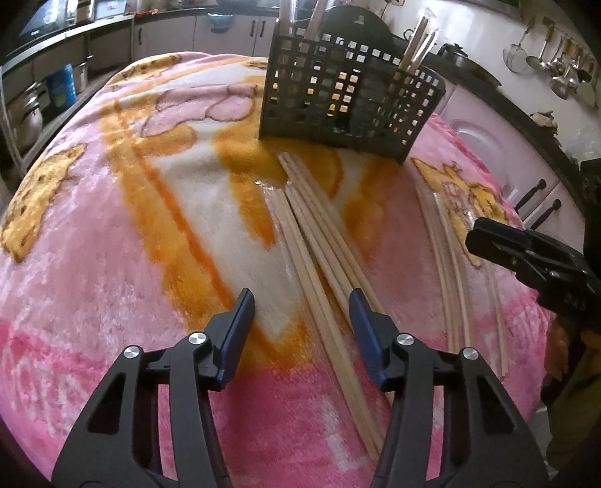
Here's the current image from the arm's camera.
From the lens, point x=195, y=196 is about 15.3 centimetres away.
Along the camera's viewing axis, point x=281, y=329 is 11.6 centimetres out.
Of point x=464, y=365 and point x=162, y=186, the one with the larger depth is point x=162, y=186.
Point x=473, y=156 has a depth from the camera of 37.6 centimetres.
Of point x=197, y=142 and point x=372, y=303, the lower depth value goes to point x=372, y=303.
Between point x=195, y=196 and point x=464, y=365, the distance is 18.0 centimetres.
